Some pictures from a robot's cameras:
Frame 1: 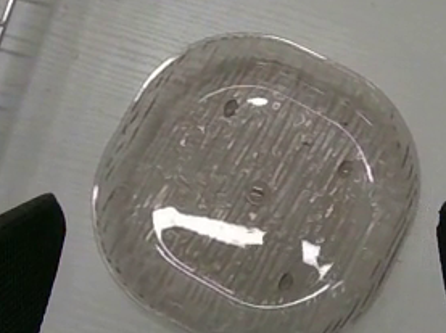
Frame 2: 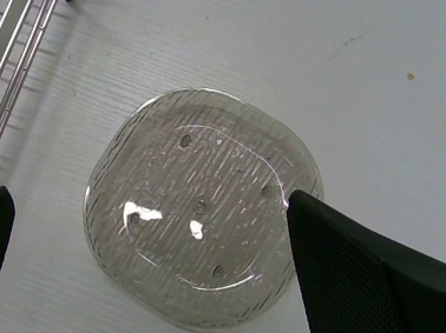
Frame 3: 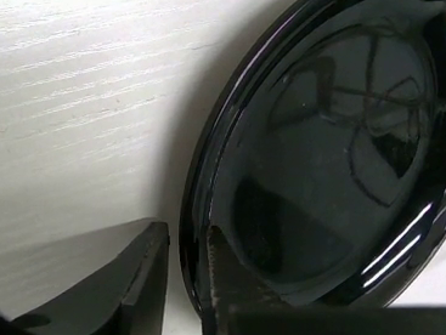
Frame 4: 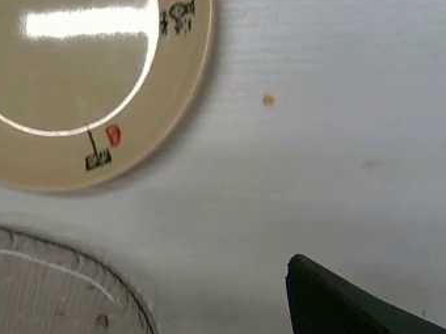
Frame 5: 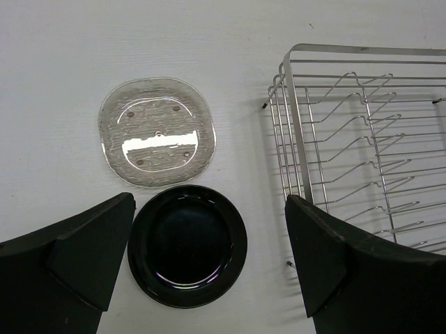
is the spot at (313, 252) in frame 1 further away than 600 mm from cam No
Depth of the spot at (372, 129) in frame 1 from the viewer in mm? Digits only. 316
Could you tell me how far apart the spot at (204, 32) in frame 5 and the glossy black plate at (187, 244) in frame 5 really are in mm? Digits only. 312
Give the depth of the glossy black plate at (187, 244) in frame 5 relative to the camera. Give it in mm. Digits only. 347
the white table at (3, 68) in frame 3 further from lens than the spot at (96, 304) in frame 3 Yes
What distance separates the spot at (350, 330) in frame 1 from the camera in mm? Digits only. 305
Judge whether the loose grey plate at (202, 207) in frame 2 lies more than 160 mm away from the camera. Yes
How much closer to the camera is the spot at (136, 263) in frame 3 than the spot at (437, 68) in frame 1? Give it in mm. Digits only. 199
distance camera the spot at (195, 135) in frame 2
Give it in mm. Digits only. 323
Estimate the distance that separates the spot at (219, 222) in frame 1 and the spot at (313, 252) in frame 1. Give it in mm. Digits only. 48
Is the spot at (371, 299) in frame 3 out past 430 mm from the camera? No
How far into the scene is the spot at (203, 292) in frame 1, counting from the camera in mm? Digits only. 312
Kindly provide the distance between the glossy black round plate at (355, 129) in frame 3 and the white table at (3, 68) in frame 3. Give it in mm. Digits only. 124
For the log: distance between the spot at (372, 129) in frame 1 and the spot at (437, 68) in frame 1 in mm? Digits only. 48
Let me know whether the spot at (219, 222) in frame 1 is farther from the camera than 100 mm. Yes
